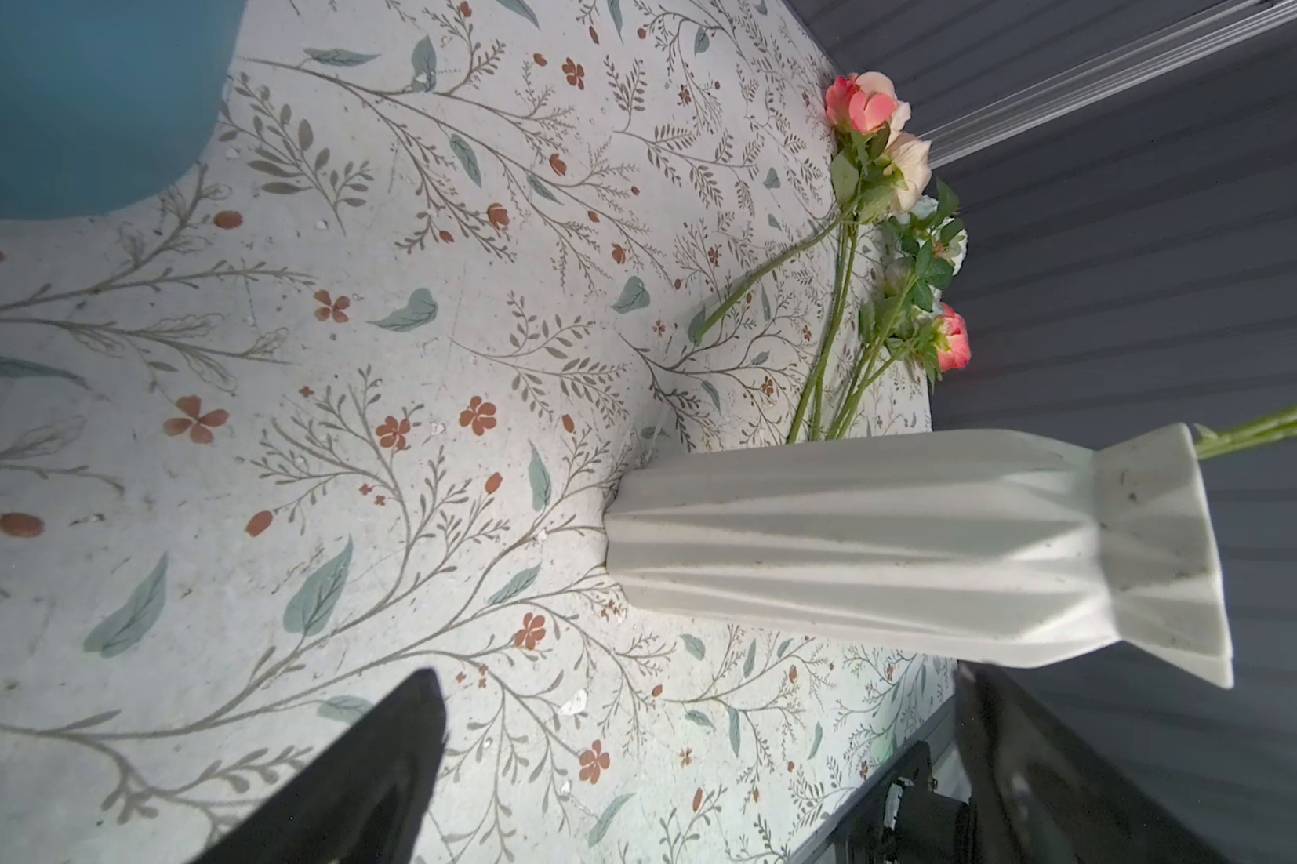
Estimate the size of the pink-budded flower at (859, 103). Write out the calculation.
Physical size: about 9.4 cm
Edge pixels: (825, 103), (906, 103)
Apparent size = 906 - 825 = 81 px
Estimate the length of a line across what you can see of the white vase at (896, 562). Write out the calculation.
Physical size: about 23.4 cm
Edge pixels: (609, 570), (1217, 555)
Apparent size = sqrt((1217 - 609)^2 + (570 - 555)^2) = 608 px
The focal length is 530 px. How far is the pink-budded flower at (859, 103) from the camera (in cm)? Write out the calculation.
Distance from the camera = focal length * physical size / apparent size = 530 * 9.4 / 81 = 61.5 cm
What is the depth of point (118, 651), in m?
0.15
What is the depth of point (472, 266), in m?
0.25
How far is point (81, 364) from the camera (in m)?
0.15
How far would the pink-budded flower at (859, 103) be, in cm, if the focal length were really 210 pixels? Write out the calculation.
Distance from the camera = focal length * physical size / apparent size = 210 * 9.4 / 81 = 24.4 cm
